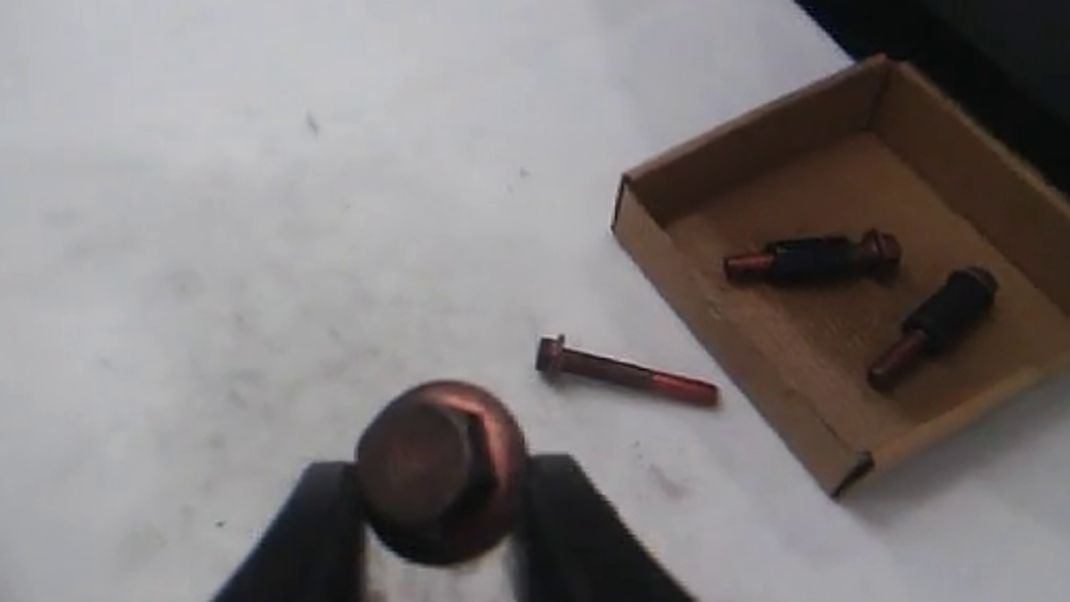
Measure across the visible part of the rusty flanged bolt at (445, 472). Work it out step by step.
Physical size: about 1.8 cm
Opposite edges: (363, 493), (525, 452)
Size in pixels = sqrt((525 - 363)^2 + (493 - 452)^2) = 167 px
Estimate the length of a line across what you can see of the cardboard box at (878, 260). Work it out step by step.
Physical size: about 15.8 cm
Opposite edges: (754, 111), (998, 404)
Size in pixels = sqrt((998 - 754)^2 + (404 - 111)^2) = 381 px
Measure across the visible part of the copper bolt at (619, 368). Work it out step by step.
Physical size: about 7.4 cm
Opposite edges: (537, 354), (715, 385)
Size in pixels = sqrt((715 - 537)^2 + (385 - 354)^2) = 181 px
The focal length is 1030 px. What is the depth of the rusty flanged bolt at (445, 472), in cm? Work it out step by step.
Depth = focal length * physical size / size in pixels = 1030 * 1.8 / 167 = 11.1 cm
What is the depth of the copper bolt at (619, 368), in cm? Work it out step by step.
Depth = focal length * physical size / size in pixels = 1030 * 7.4 / 181 = 42.1 cm
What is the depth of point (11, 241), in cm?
46.5
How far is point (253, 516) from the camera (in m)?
0.395
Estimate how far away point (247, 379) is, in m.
0.428
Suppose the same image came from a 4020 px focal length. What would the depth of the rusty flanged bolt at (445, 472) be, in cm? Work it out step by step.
Depth = focal length * physical size / size in pixels = 4020 * 1.8 / 167 = 43.3 cm
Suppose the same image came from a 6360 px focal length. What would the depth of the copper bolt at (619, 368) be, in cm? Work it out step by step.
Depth = focal length * physical size / size in pixels = 6360 * 7.4 / 181 = 260.0 cm
